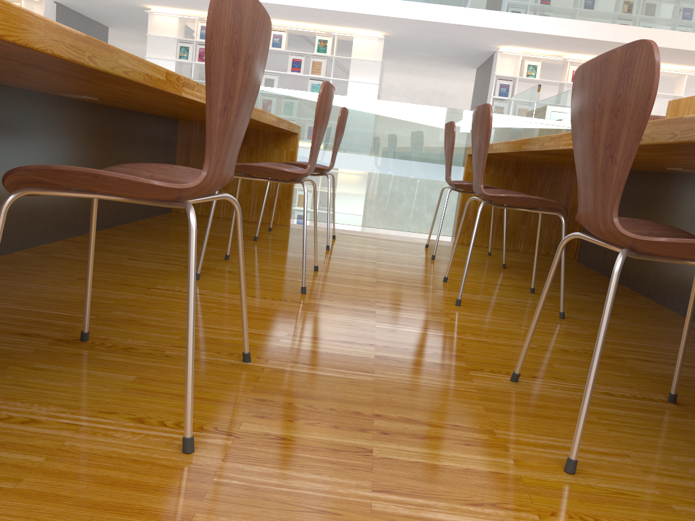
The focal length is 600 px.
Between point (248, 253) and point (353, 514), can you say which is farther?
point (248, 253)

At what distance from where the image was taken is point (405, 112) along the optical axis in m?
3.70

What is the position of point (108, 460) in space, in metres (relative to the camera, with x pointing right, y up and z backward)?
(-0.34, -0.28, -0.85)

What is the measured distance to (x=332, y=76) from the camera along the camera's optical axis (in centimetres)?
935

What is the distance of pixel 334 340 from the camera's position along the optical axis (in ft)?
5.03

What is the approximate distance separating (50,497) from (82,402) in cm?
29

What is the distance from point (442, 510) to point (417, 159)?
3.10 m

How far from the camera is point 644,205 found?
2.82 m

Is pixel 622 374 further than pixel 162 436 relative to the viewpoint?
Yes

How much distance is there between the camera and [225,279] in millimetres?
2057

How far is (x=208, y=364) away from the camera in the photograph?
4.15 ft

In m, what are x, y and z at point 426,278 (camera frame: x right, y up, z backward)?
(0.33, -0.08, -2.52)

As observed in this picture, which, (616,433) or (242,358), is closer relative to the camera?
(616,433)

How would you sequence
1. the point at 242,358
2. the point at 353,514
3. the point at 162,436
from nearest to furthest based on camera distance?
the point at 353,514, the point at 162,436, the point at 242,358

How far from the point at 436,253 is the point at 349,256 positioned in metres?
0.64

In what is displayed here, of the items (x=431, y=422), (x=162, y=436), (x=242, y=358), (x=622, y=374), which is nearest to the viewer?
(x=162, y=436)

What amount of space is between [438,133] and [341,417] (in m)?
2.91

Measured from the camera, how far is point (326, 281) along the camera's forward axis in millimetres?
2229

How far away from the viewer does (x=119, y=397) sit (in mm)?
1059

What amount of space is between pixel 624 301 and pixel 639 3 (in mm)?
6976

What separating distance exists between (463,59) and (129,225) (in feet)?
28.7

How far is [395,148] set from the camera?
3.74 metres

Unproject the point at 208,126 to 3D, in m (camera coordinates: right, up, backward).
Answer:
(-0.21, 0.20, -0.91)
